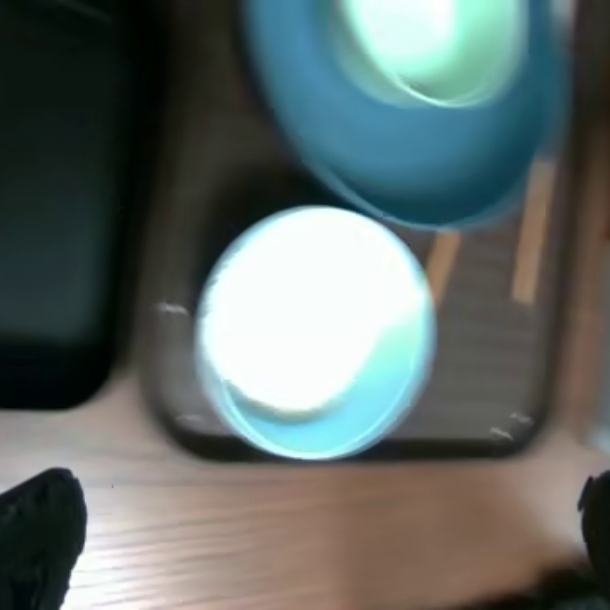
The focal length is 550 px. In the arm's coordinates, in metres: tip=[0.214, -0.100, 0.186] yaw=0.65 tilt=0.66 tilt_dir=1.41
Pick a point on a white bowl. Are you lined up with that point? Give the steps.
White bowl: pixel (316, 332)
Where the gripper would land, going straight down: (131, 368)
Offset right in the picture ≈ 0.096 m
Offset up in the picture ≈ 0.015 m
Picture right, in the arm's axes = (cos(yaw), sin(yaw)) = (cos(0.65), sin(0.65)) = (0.796, 0.605)
Picture up, in the arm's axes = (-sin(yaw), cos(yaw)) = (-0.605, 0.796)
Move = offset right × picture right + offset up × picture up = 0.096 × (0.796, 0.605) + 0.015 × (-0.605, 0.796) = (0.067, 0.070) m
Goal = tip + move = (0.214, -0.100) + (0.067, 0.070) = (0.281, -0.030) m
Length of the move = √(0.067² + 0.070²) = 0.097 m
Lined up (within 0.02 m)? 0.097 ≥ 0.02, so no
